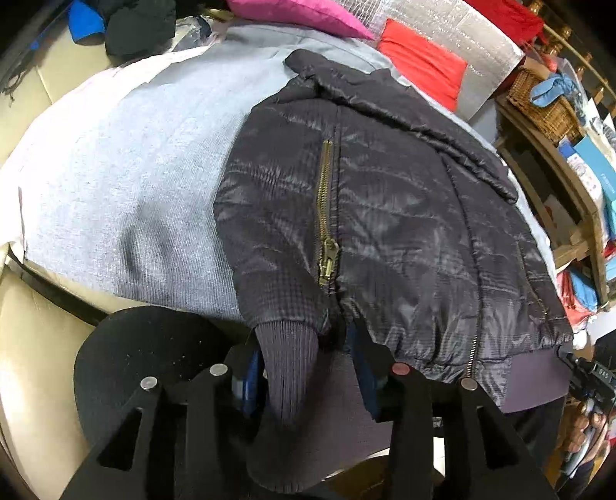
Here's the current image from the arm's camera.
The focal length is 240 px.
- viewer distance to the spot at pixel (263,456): 7.5 cm.
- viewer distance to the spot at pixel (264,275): 12.1 cm.
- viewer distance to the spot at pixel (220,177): 16.7 cm.
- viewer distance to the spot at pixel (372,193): 18.4 cm.
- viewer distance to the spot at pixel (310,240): 15.3 cm.
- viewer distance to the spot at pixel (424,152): 24.0 cm.
